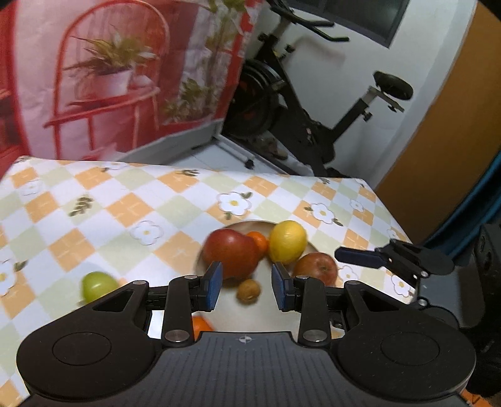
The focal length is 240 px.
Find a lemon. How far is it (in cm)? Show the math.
Pixel: (287, 241)
Edge pixels: (287, 220), (287, 263)
Apparent span = 263 - 220 = 43 px
Real span ≈ 5.8 cm
Distance from the camera = focal length × real span / apparent span = 240 × 5.8 / 43 = 32.4 cm
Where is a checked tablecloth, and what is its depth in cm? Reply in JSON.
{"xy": [131, 206], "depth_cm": 32.7}
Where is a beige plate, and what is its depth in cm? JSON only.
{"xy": [266, 309], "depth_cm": 27.5}
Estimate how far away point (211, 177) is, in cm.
43.0
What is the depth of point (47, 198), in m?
0.278
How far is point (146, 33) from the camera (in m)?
0.538
